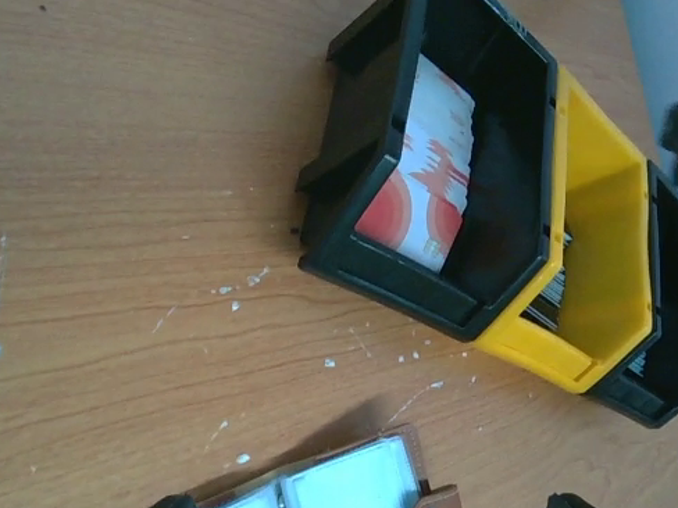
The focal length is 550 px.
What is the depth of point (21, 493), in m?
0.19
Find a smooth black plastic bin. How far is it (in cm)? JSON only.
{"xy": [466, 34], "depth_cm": 31.8}
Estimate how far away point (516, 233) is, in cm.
30.8
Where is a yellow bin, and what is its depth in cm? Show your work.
Pixel: (598, 182)
Endpoints: (550, 379), (624, 134)
Apparent span = sqrt((624 - 550)**2 + (379 - 134)**2) = 256 px
Real span ~ 18.3 cm
Depth = focal length * real span / apparent span = 550 * 18.3 / 256 = 39.3 cm
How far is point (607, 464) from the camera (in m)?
0.45
